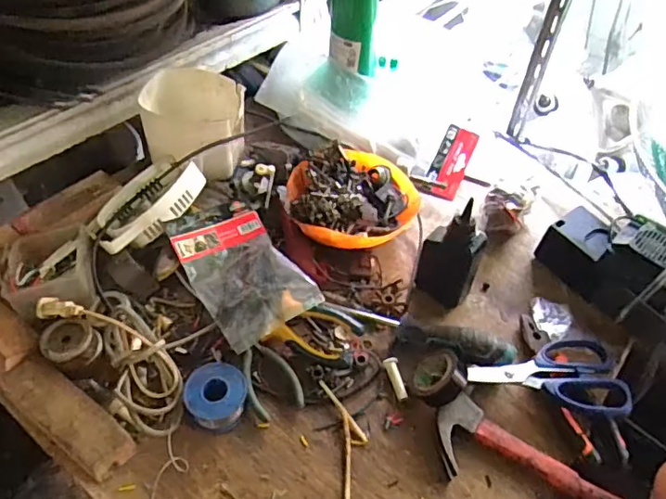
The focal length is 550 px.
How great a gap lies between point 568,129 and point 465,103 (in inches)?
8.79

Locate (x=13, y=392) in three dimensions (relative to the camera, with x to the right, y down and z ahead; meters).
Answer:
(-0.276, 0.124, 0.479)

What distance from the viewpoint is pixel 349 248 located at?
1.984ft

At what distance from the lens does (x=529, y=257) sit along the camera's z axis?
0.650 m

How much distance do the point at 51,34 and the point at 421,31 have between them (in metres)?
0.560

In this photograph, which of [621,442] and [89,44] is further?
[89,44]

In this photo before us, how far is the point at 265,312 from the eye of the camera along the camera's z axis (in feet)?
1.737

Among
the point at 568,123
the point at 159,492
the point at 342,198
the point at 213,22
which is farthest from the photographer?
the point at 568,123

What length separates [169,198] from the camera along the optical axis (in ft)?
1.934

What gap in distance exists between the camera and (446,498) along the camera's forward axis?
472 mm

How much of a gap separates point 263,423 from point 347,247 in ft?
0.675

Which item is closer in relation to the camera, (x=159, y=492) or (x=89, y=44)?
(x=159, y=492)

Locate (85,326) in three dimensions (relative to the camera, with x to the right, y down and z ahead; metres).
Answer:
(-0.225, 0.070, 0.504)

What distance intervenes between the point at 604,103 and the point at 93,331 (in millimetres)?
782

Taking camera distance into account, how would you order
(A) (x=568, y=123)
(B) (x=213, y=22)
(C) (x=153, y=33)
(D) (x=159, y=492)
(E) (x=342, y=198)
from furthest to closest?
(A) (x=568, y=123) → (B) (x=213, y=22) → (C) (x=153, y=33) → (E) (x=342, y=198) → (D) (x=159, y=492)

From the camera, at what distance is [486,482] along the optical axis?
1.581 feet

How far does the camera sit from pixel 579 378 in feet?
1.709

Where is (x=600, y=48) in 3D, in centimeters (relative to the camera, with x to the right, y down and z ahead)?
(50.2, -37.7, 104.0)

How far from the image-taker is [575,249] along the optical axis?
611 millimetres

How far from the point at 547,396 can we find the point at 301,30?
639 mm

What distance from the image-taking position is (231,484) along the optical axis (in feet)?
1.541

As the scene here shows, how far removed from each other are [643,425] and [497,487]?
0.373 meters

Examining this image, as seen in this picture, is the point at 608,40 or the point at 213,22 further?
the point at 608,40
